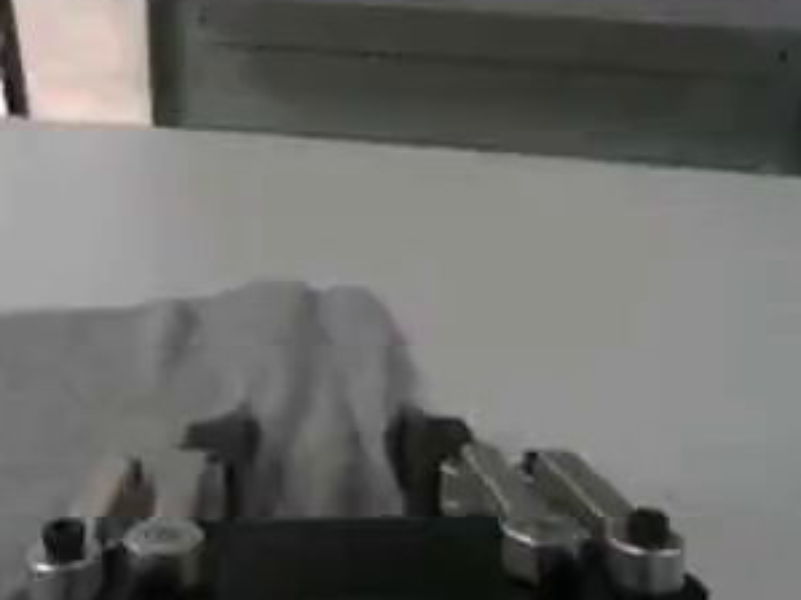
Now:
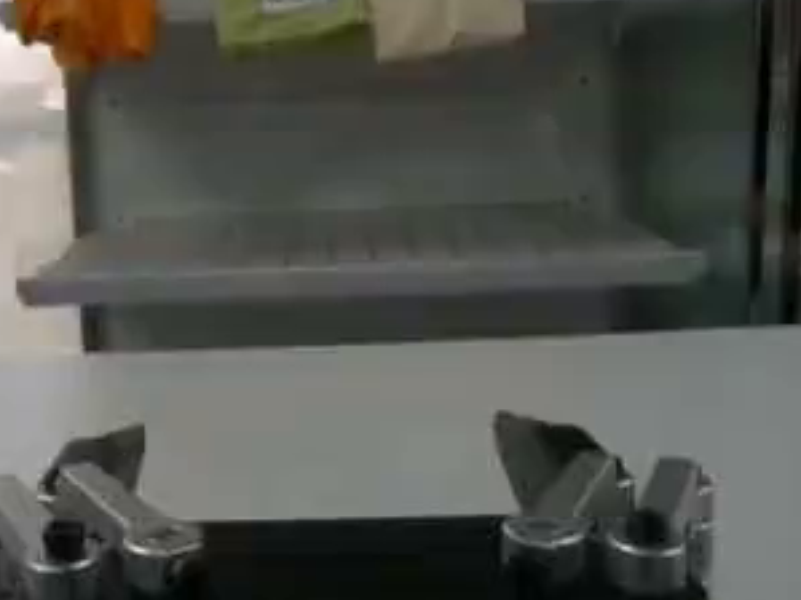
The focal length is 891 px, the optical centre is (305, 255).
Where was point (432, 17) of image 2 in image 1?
out of view
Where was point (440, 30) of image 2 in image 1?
out of view
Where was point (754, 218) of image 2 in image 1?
out of view
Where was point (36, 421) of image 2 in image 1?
out of view
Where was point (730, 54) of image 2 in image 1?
out of view
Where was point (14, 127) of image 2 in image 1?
out of view
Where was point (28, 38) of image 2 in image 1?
out of view
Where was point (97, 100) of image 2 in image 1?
out of view
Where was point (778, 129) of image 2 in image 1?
out of view
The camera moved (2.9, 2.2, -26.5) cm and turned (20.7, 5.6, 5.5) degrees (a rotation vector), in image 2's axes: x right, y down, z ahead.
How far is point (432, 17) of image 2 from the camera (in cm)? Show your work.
Match in image 1: out of view, so can't triangulate
Depth ≈ 109.6 cm
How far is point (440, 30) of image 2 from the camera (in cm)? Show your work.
Match in image 1: out of view, so can't triangulate
Depth ≈ 109.7 cm
